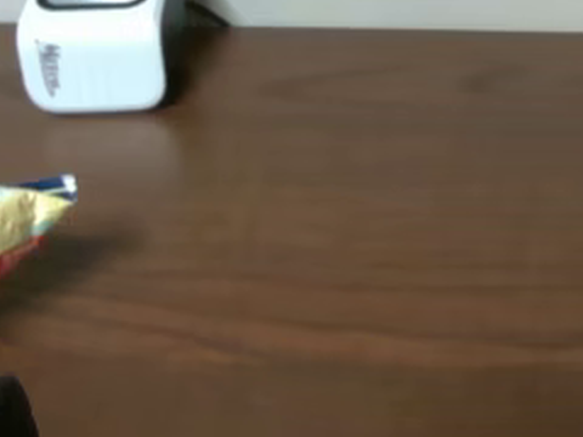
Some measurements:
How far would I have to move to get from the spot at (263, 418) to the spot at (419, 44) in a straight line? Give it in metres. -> Approx. 0.346 m
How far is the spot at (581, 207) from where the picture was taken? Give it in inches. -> Approx. 15.3 in
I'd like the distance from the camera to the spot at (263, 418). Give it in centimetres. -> Approx. 30.7 cm
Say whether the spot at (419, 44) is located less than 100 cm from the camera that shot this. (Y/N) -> Y
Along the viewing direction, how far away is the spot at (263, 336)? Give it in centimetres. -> Approx. 34.1 cm
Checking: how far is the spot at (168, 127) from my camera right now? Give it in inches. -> Approx. 19.6 in
